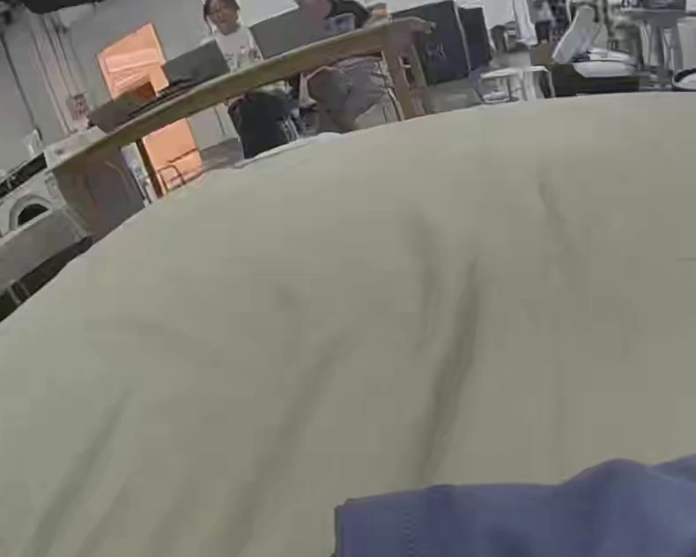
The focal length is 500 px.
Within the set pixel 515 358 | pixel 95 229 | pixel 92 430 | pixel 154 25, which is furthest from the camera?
pixel 154 25

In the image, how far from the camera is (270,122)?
264.6cm

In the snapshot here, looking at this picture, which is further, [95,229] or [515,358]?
[95,229]

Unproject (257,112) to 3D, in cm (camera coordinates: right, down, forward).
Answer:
(-49.0, -90.4, 264.7)

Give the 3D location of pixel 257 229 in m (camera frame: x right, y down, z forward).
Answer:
(-0.101, -0.057, 0.567)

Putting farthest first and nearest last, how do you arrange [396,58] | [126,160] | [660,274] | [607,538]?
[126,160] > [396,58] > [660,274] > [607,538]

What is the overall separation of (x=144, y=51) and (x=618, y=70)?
6.348 metres

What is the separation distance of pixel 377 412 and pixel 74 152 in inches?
103.26

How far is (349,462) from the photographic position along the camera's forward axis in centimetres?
18.9

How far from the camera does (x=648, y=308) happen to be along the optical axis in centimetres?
21.8

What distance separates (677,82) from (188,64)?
2547 millimetres

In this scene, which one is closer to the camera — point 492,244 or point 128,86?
point 492,244

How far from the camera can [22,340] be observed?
1.904 ft

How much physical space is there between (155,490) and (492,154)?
514mm

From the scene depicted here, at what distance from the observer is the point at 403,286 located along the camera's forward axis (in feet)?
1.033

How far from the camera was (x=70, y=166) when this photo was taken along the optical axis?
85.85 inches

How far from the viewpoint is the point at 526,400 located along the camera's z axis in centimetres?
18.7

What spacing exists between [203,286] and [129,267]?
267 millimetres

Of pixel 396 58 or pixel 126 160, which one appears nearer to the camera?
pixel 396 58

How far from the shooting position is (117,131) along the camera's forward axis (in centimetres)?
202.6

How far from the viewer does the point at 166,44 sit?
661.4 cm

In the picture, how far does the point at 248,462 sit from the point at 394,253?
203 millimetres

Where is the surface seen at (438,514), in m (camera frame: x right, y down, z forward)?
(0.025, 0.065, 0.127)
